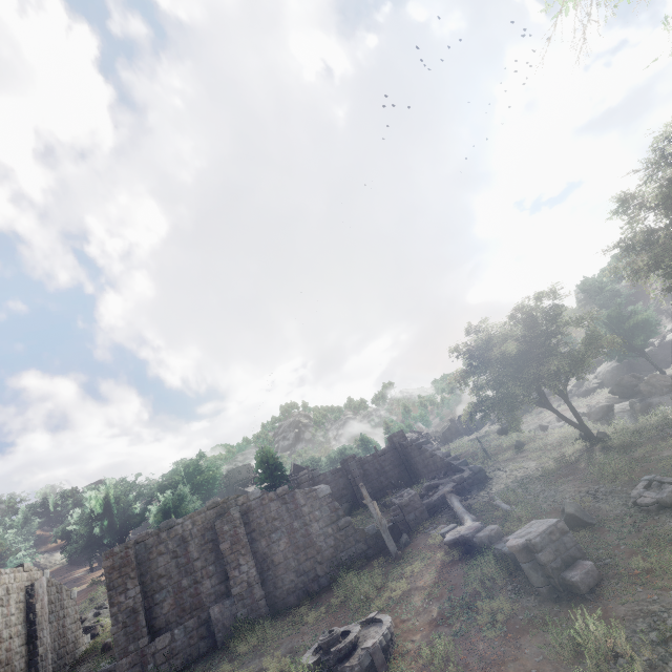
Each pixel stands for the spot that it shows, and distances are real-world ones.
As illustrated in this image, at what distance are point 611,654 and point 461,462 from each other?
15174 mm

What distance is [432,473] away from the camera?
25359 millimetres

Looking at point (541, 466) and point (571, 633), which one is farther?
point (541, 466)

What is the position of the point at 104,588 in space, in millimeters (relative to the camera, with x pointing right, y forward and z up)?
(-25904, 37594, -28254)

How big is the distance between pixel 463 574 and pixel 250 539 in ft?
34.7

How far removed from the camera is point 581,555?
9.56 m

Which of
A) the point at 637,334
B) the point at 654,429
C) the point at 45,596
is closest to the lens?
the point at 654,429

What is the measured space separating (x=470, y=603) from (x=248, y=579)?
10.7 meters

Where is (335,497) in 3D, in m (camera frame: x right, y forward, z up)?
(-0.04, 27.44, -13.16)

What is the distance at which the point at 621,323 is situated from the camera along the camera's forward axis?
5628cm

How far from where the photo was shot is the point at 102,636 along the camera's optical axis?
2291 centimetres

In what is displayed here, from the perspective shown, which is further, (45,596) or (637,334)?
(637,334)

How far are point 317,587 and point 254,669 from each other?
16.6 feet

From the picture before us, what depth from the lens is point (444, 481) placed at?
69.0ft

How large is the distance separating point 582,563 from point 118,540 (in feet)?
188

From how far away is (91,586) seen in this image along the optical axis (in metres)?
44.3

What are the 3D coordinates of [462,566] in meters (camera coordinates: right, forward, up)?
(4.76, 12.65, -8.68)

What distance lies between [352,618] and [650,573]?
9.79 meters

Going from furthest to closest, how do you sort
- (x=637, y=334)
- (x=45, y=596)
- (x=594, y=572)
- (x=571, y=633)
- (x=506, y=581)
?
(x=637, y=334)
(x=45, y=596)
(x=506, y=581)
(x=594, y=572)
(x=571, y=633)

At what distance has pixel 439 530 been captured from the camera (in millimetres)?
16062

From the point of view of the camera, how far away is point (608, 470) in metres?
14.0

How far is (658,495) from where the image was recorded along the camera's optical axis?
10922mm

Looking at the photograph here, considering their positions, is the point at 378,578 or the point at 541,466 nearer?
the point at 378,578
